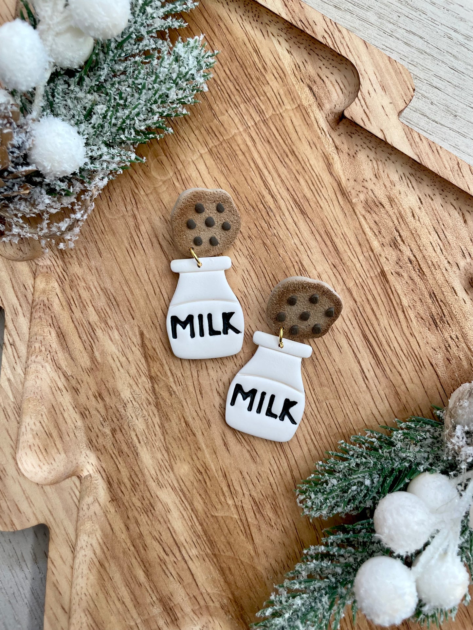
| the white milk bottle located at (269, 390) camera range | 0.19 meters |
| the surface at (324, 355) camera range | 0.19 meters |
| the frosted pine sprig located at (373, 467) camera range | 0.18 meters |
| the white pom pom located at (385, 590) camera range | 0.16 meters |
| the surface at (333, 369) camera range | 0.19 meters |
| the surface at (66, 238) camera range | 0.19 meters |
